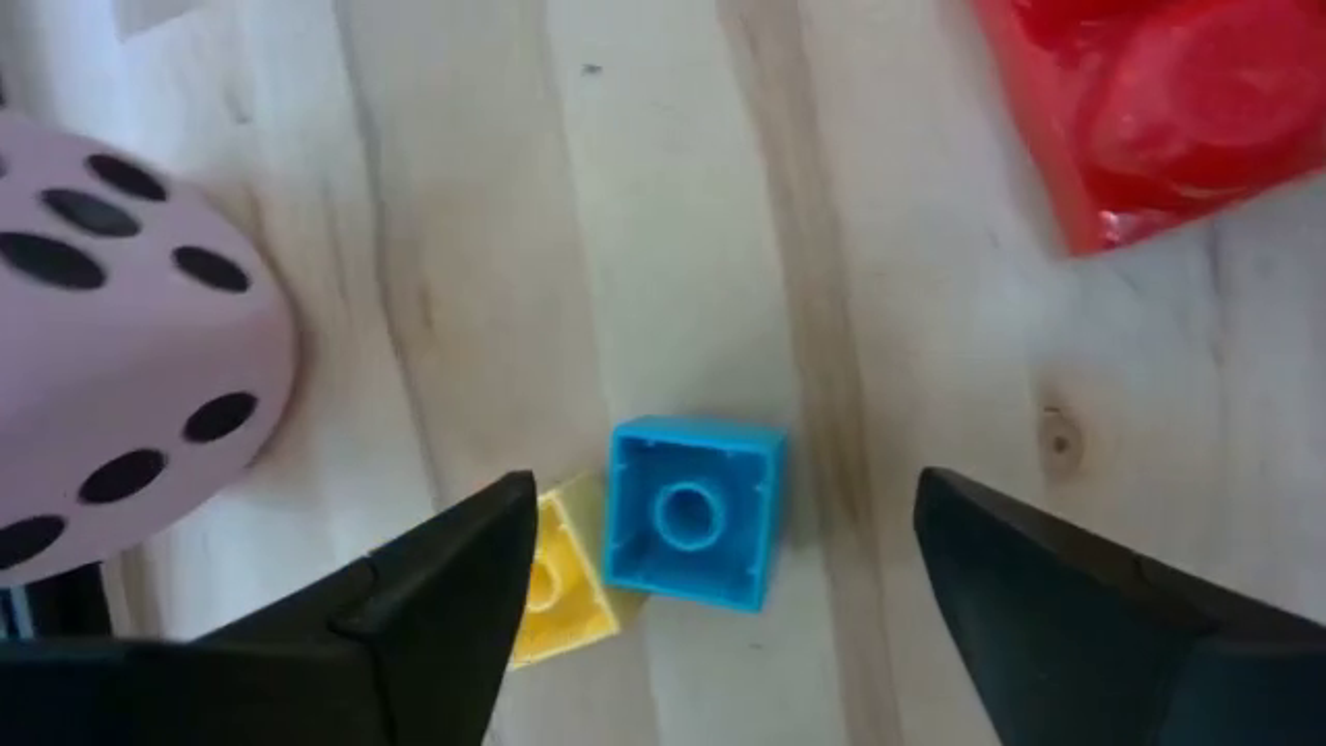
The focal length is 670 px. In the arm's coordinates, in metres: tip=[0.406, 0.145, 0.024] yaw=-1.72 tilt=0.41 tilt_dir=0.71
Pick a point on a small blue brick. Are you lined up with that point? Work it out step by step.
Small blue brick: pixel (695, 514)
Where the gripper would land: (750, 476)
Gap right in the picture ≈ -0.011 m
Gap up in the picture ≈ -0.008 m
Picture right, in the arm's axes = (cos(yaw), sin(yaw)) = (cos(-1.72), sin(-1.72)) = (-0.149, -0.989)
Picture up, in the arm's axes = (-sin(yaw), cos(yaw)) = (0.989, -0.149)
Move = gap right * picture right + gap up * picture up = -0.011 * (-0.149, -0.989) + (-0.008) * (0.989, -0.149) = (-0.006, 0.012) m
Goal = tip + move = (0.406, 0.145) + (-0.006, 0.012) = (0.400, 0.157) m
Distance to move = sqrt((-0.006)^2 + 0.012^2) = 0.013 m
Lined up (within 0.02 m)? 0.013 < 0.02, so yes
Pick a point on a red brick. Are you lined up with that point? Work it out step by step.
Red brick: pixel (1161, 104)
Where the gripper would land: (750, 476)
Gap right in the picture ≈ 0.061 m
Gap up in the picture ≈ 0.060 m
Picture right, in the arm's axes = (cos(yaw), sin(yaw)) = (cos(-1.72), sin(-1.72)) = (-0.149, -0.989)
Picture up, in the arm's axes = (-sin(yaw), cos(yaw)) = (0.989, -0.149)
Move = gap right * picture right + gap up * picture up = 0.061 * (-0.149, -0.989) + 0.060 * (0.989, -0.149) = (0.050, -0.069) m
Goal = tip + move = (0.406, 0.145) + (0.050, -0.069) = (0.456, 0.076) m
Distance to move = sqrt(0.050^2 + (-0.069)^2) = 0.085 m
Lined up (within 0.02 m)? 0.085 >= 0.02, so no
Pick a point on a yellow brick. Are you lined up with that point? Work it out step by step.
Yellow brick: pixel (554, 585)
Where the gripper would land: (750, 476)
Gap right in the picture ≈ -0.040 m
Gap up in the picture ≈ -0.025 m
Picture right, in the arm's axes = (cos(yaw), sin(yaw)) = (cos(-1.72), sin(-1.72)) = (-0.149, -0.989)
Picture up, in the arm's axes = (-sin(yaw), cos(yaw)) = (0.989, -0.149)
Move = gap right * picture right + gap up * picture up = -0.040 * (-0.149, -0.989) + (-0.025) * (0.989, -0.149) = (-0.019, 0.043) m
Goal = tip + move = (0.406, 0.145) + (-0.019, 0.043) = (0.387, 0.188) m
Distance to move = sqrt((-0.019)^2 + 0.043^2) = 0.047 m
Lined up (within 0.02 m)? 0.047 >= 0.02, so no
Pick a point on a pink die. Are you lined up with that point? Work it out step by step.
Pink die: pixel (114, 374)
Where the gripper would land: (750, 476)
Gap right in the picture ≈ -0.118 m
Gap up in the picture ≈ 0.020 m
Picture right, in the arm's axes = (cos(yaw), sin(yaw)) = (cos(-1.72), sin(-1.72)) = (-0.149, -0.989)
Picture up, in the arm's axes = (-sin(yaw), cos(yaw)) = (0.989, -0.149)
Move = gap right * picture right + gap up * picture up = -0.118 * (-0.149, -0.989) + 0.020 * (0.989, -0.149) = (0.037, 0.114) m
Goal = tip + move = (0.406, 0.145) + (0.037, 0.114) = (0.443, 0.259) m
Distance to move = sqrt(0.037^2 + 0.114^2) = 0.120 m
Lined up (within 0.02 m)? 0.120 >= 0.02, so no
